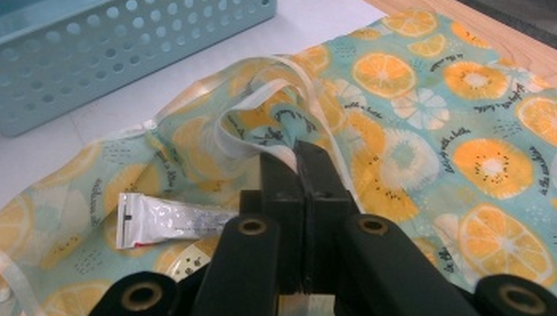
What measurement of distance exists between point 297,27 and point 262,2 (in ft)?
0.135

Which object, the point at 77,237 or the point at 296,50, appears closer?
the point at 77,237

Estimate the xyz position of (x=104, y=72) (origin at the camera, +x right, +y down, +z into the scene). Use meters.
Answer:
(-0.142, -0.070, 0.273)

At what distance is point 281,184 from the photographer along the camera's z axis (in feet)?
0.295

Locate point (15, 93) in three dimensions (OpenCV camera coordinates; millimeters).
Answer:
(-193, -47, 241)

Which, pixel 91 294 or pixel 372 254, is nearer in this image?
pixel 372 254

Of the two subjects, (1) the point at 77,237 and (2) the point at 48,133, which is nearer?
(1) the point at 77,237

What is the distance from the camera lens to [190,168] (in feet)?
0.692

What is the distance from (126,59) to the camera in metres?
0.276

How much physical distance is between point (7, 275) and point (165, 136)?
109 mm

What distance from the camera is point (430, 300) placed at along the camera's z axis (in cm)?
5.4

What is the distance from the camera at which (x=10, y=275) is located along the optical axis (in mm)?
174

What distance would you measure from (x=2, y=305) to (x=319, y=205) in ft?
0.683

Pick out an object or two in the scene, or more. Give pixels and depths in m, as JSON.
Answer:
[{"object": "white tube", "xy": [163, 224], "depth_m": 0.208}, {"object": "bag", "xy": [482, 142], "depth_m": 0.249}, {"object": "basket", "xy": [83, 48], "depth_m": 0.248}]

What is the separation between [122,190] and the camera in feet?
0.693

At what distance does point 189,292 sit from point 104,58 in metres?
0.255

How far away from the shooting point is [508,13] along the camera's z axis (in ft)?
4.457

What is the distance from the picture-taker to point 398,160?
242 mm
